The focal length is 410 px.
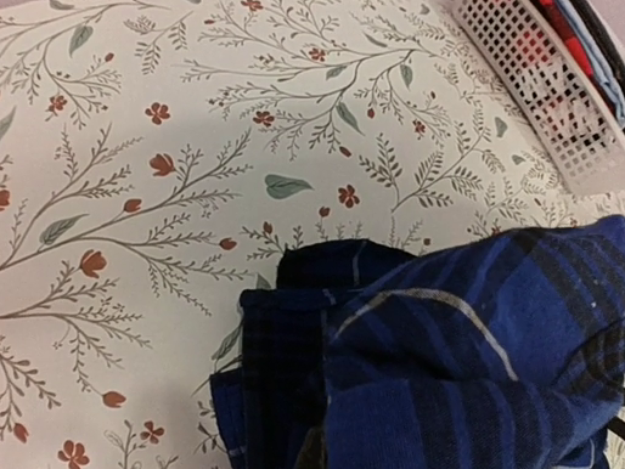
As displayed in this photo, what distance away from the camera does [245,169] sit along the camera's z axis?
0.264m

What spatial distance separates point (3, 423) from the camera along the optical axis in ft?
0.523

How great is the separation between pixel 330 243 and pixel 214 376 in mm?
108

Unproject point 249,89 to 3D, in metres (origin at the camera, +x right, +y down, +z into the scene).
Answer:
(-0.046, -0.106, 0.288)

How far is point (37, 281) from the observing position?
19.2 cm

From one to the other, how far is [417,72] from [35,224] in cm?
34.3

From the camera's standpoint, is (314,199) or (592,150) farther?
(592,150)

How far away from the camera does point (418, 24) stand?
0.403 m

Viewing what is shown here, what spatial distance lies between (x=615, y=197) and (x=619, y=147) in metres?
0.196

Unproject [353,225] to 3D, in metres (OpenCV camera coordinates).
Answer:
(0.028, -0.006, 0.280)

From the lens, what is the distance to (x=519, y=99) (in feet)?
1.326

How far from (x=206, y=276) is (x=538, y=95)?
375mm

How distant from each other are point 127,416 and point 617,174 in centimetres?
44.2

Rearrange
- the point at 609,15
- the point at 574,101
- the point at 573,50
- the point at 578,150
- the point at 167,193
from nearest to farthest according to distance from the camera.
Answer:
the point at 167,193 → the point at 573,50 → the point at 574,101 → the point at 578,150 → the point at 609,15

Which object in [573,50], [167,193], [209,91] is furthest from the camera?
[573,50]

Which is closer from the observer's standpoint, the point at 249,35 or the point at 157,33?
the point at 157,33

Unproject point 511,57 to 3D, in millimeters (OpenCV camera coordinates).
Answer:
(213, -191, 384)

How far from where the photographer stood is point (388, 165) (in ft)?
1.018

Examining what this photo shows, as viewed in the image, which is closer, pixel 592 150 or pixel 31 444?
pixel 31 444

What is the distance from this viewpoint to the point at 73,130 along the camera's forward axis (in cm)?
22.8

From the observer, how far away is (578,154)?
1.191ft

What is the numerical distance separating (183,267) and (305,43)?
217 millimetres

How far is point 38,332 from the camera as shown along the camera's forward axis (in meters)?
0.184
